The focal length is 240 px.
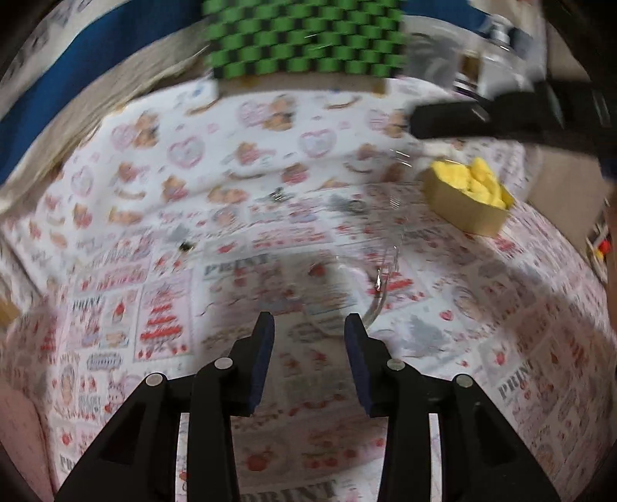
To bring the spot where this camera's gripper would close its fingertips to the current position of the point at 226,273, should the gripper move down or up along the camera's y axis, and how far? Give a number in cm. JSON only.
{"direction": "up", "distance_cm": 2.3}

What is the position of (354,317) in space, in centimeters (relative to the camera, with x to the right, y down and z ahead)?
(2.3, 2.9, 11.1)

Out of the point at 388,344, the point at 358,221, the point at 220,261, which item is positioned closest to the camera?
the point at 388,344

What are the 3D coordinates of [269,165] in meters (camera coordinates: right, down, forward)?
(-0.038, -0.095, 0.229)

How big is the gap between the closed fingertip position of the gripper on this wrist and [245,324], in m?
0.044

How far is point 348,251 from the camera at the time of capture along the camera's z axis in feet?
0.651

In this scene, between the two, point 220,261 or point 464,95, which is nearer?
point 220,261

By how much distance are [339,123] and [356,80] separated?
0.171 feet

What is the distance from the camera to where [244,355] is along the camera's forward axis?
83 mm

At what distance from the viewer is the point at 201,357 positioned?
130 mm

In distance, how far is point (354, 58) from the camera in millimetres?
152

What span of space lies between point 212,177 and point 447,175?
30.3cm

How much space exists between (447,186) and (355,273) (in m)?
0.153

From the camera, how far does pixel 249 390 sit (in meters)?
0.067

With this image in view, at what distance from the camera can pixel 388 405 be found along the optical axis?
0.063 meters

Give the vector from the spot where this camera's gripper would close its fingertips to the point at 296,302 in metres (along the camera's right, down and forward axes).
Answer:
(-0.007, -0.004, 0.030)

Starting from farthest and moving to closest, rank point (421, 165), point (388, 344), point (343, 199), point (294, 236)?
1. point (421, 165)
2. point (343, 199)
3. point (294, 236)
4. point (388, 344)

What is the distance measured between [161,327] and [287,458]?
0.122m

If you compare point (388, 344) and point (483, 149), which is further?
point (483, 149)

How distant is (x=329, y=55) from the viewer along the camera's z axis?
0.480 ft

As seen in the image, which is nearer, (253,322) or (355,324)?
(355,324)

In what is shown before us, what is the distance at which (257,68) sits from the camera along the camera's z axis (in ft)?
0.471

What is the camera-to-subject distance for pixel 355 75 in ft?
0.594

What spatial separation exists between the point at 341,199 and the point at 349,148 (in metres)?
0.059

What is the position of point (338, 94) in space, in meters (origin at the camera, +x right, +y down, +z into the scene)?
(0.031, -0.161, 0.193)

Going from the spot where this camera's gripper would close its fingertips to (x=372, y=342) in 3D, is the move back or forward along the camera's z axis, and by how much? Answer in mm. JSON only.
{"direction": "back", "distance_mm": 39}

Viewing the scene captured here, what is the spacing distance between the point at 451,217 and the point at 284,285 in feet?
0.661
